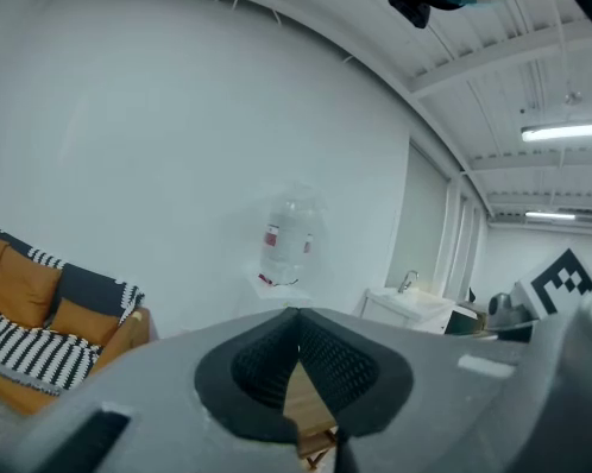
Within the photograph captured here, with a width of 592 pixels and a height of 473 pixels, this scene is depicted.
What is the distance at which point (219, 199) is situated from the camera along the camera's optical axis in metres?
0.95

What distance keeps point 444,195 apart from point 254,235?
317.0cm

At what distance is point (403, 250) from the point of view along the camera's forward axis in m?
1.92

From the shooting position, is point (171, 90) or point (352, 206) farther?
point (352, 206)

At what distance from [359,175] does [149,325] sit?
179.2 centimetres

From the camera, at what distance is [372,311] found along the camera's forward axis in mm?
1439

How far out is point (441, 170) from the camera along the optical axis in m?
2.39

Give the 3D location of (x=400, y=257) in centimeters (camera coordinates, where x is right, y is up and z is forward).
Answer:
(119.8, -25.5, 190.3)

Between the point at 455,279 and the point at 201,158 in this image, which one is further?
the point at 455,279

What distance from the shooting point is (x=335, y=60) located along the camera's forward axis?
1.15 meters

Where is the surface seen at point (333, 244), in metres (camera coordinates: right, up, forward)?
(0.275, -0.059, 1.302)

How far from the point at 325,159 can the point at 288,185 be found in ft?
1.16

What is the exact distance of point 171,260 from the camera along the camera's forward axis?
0.88 meters

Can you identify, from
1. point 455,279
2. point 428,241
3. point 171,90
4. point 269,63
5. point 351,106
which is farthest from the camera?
point 455,279

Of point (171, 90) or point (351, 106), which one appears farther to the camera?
point (351, 106)

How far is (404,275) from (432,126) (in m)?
1.93

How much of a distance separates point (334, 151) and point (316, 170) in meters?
0.23

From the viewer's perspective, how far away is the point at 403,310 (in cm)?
120.3

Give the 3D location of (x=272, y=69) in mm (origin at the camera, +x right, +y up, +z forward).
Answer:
(-167, 1162, 950)

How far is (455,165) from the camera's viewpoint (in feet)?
7.63

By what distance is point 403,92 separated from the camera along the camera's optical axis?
1.36 meters

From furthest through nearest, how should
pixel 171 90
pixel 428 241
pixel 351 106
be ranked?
pixel 428 241, pixel 351 106, pixel 171 90

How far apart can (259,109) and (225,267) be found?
1.00 m
